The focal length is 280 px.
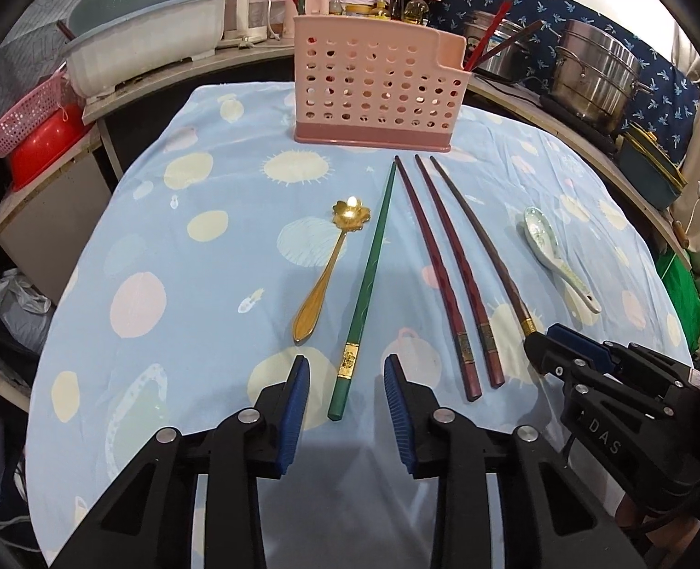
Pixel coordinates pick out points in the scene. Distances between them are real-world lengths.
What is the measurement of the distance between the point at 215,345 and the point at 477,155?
1.139 ft

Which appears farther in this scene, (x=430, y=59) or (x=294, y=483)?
(x=430, y=59)

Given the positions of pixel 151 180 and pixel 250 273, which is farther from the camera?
pixel 151 180

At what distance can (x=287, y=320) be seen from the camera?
0.514ft

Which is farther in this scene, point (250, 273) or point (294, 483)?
point (250, 273)

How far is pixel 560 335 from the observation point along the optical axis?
14.2cm

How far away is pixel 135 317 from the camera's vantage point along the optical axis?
14.0cm

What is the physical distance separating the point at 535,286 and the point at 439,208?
0.337 feet

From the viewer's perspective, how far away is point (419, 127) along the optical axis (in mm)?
273

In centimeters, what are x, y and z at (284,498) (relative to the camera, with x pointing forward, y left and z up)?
(9.8, 2.9, -9.6)

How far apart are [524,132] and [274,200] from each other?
1.504 feet

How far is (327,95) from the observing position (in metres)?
0.24

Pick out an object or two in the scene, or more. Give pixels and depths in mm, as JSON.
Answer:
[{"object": "ceramic spoon", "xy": [558, 261], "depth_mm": 197}, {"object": "pink perforated utensil holder", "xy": [375, 88], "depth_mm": 233}, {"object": "brown chopstick", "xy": [496, 258], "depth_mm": 199}, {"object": "gold spoon", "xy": [328, 273], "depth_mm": 179}, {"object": "green chopstick", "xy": [368, 284], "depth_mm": 174}, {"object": "blue dotted cloth", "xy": [183, 265], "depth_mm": 169}]

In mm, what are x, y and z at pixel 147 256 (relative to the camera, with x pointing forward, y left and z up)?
(169, 148, 21)

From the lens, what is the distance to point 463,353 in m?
0.15

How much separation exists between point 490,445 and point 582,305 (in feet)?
0.66

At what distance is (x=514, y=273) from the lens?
0.641 ft

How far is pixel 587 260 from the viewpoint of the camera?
0.712 feet
